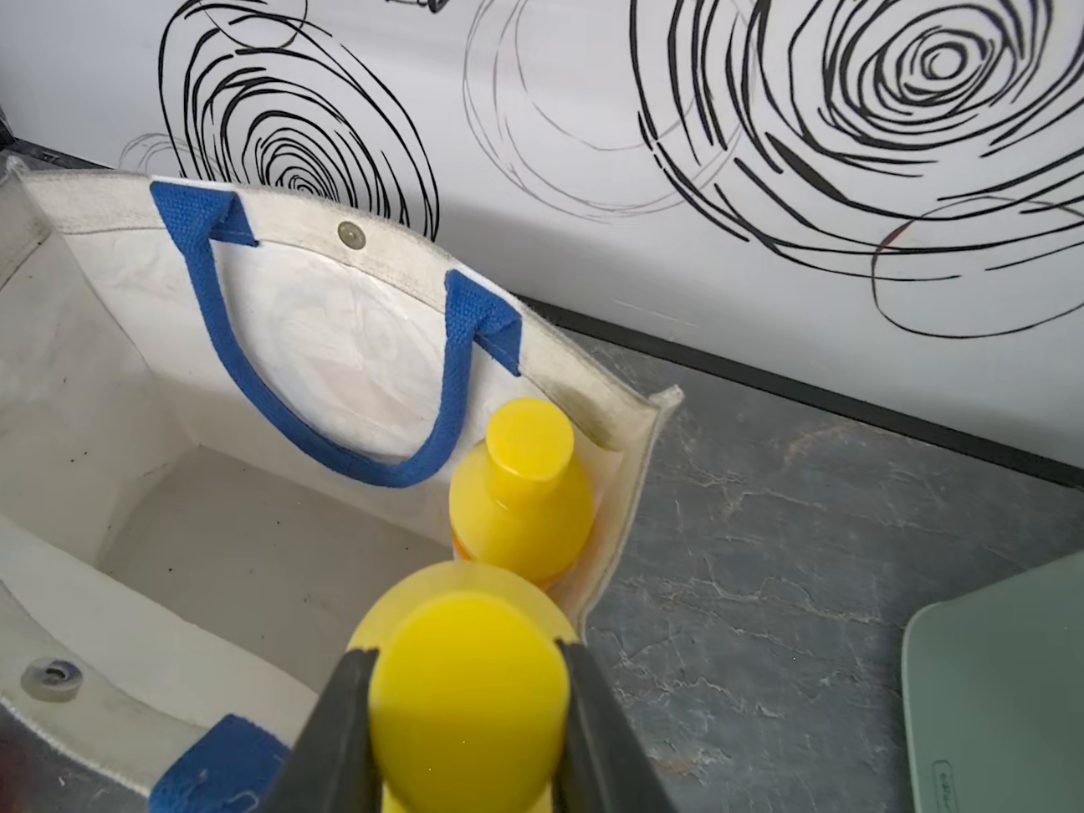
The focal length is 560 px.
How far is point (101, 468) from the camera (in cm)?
33.4
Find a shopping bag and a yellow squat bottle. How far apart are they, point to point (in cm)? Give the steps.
Shopping bag: pixel (119, 445), depth ≈ 34.3 cm
Yellow squat bottle: pixel (519, 487), depth ≈ 17.3 cm
Gap across the image ≈ 22.8 cm
Depth gap = 34.3 - 17.3 = 17.0 cm
Straight-line distance = √(gap across the image² + depth gap²) = √(22.8² + 17.0²) = 28.4 cm
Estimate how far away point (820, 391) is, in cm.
48.7
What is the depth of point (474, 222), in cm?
52.3
